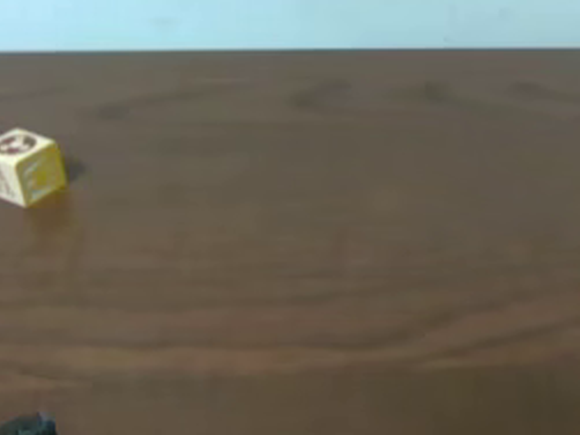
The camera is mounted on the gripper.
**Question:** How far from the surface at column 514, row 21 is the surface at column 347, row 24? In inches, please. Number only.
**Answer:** 5.6

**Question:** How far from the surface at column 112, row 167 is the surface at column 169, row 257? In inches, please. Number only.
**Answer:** 4.0

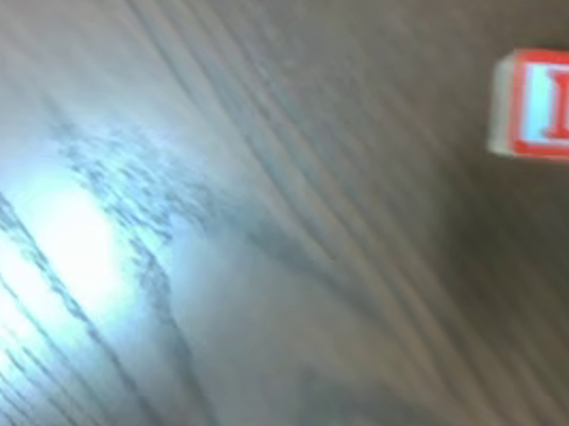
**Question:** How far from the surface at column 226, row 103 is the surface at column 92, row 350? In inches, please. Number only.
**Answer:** 3.7

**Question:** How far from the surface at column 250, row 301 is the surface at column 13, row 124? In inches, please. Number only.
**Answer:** 3.7

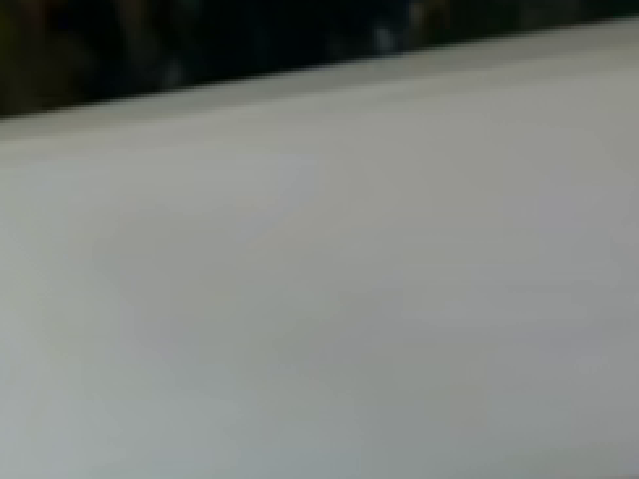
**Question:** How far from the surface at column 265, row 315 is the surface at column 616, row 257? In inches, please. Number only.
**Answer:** 11.8

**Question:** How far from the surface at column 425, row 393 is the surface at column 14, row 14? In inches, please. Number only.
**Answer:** 19.6

